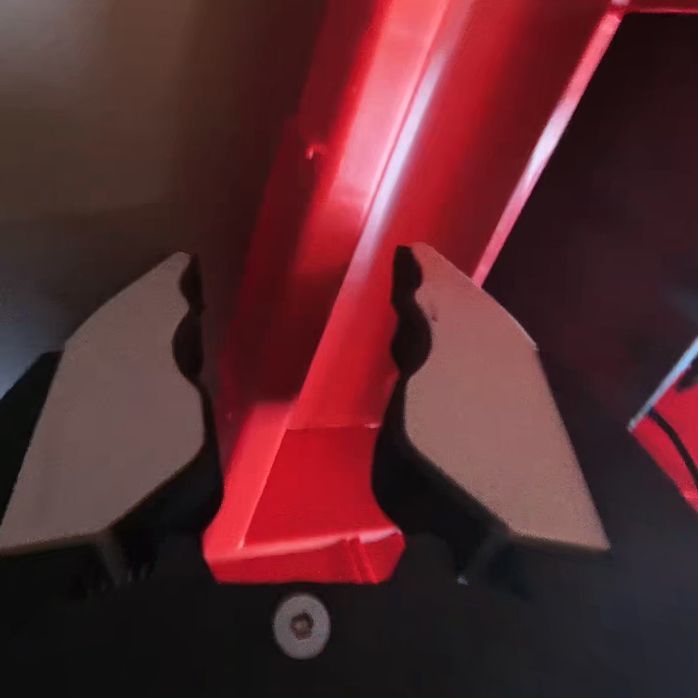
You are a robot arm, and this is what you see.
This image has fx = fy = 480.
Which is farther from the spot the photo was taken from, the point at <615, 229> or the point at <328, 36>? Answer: The point at <615, 229>
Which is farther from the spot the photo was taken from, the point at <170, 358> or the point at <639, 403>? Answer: The point at <639, 403>
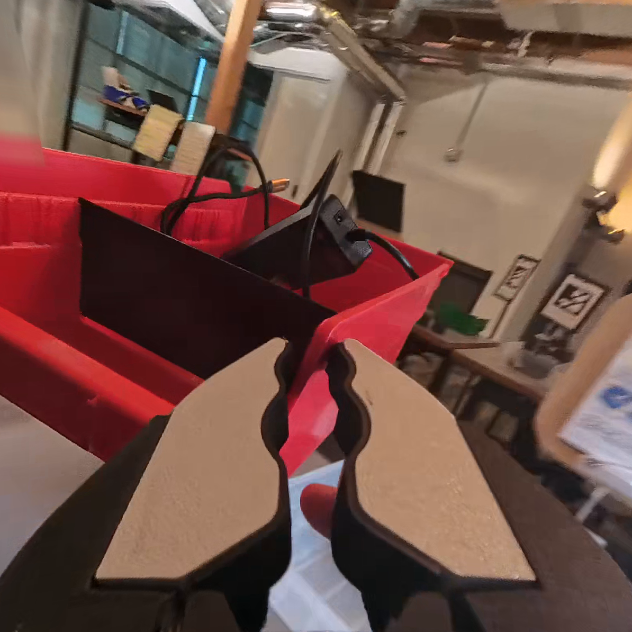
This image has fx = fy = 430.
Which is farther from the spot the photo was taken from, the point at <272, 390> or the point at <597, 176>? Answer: The point at <597, 176>
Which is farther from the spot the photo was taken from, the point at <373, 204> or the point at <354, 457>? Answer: The point at <373, 204>
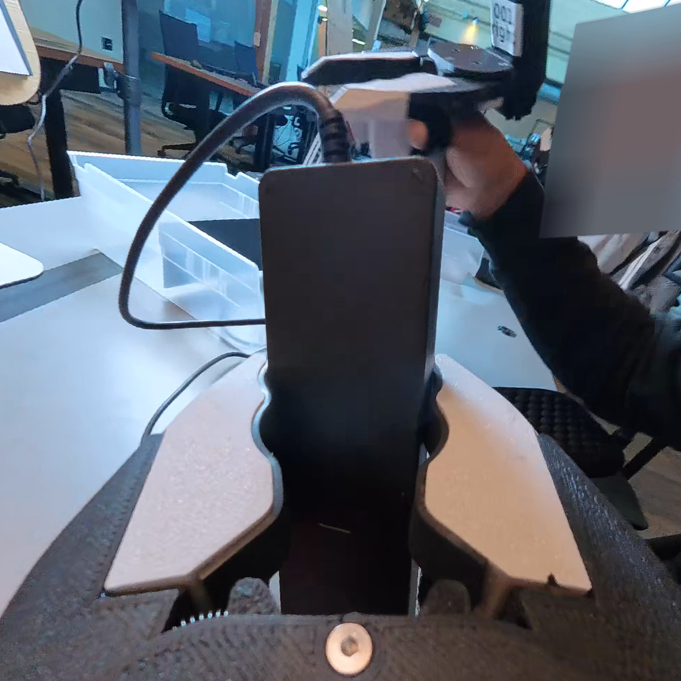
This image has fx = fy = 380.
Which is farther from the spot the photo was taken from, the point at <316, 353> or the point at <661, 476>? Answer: The point at <661, 476>
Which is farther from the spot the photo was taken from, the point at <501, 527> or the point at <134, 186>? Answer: The point at <134, 186>
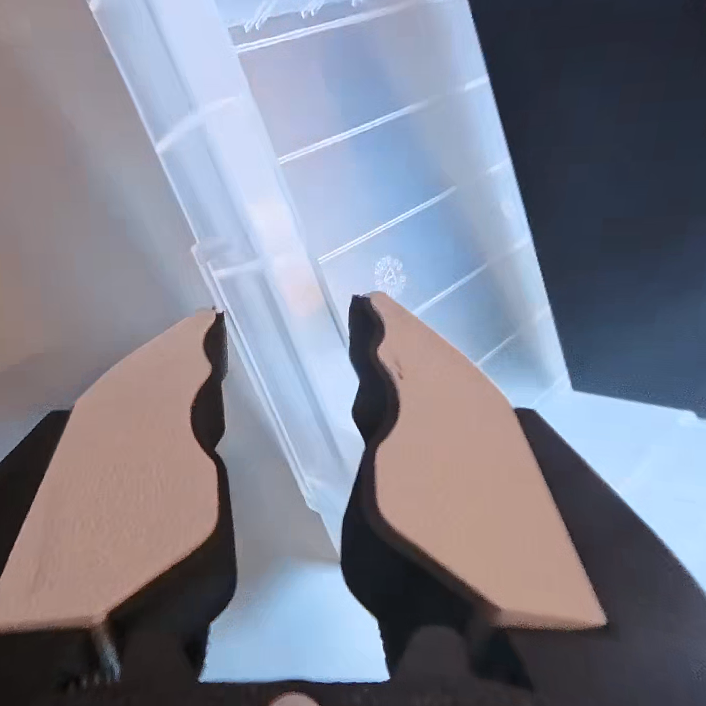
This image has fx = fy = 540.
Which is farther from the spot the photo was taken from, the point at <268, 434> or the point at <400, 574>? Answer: The point at <268, 434>
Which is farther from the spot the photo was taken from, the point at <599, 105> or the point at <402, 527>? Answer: The point at <599, 105>
